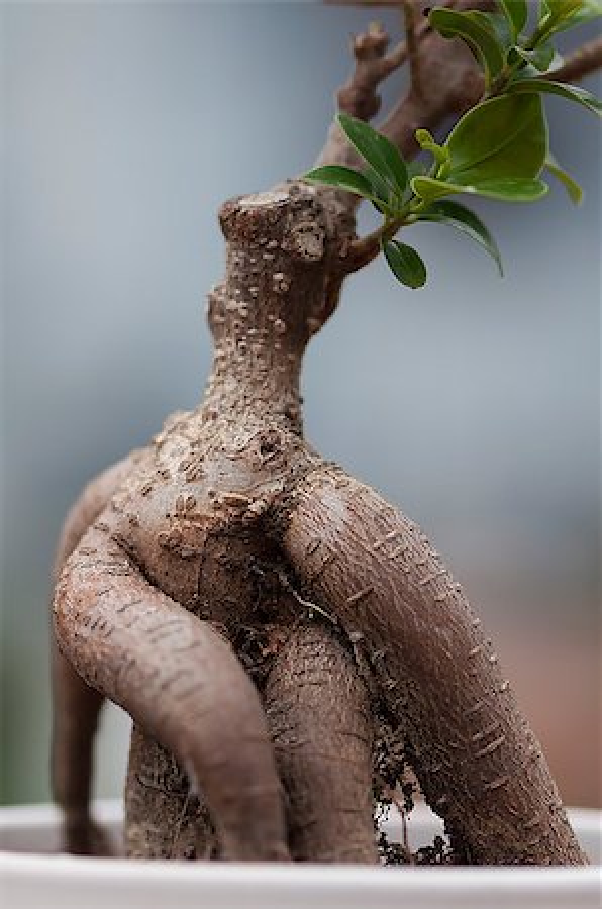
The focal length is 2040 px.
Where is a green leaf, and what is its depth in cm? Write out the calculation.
Pixel: (481, 188)
Opposite edges: (413, 188), (546, 190)
Apparent span = √((546 − 413)² + (190 − 188)²) = 133 px
Real span ≈ 3.5 cm
Depth = focal length × real span ÷ apparent span = 2040 × 3.5 ÷ 133 = 53.7 cm
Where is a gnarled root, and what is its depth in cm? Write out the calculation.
Pixel: (431, 673)
Opposite edges: (314, 475), (544, 863)
Apparent span = √((544 − 314)² + (863 − 475)²) = 451 px
Real span ≈ 12.0 cm
Depth = focal length × real span ÷ apparent span = 2040 × 12.0 ÷ 451 = 54.3 cm
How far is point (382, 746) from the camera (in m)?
0.551
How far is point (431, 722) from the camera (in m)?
0.541
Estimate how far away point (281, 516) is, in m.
0.554
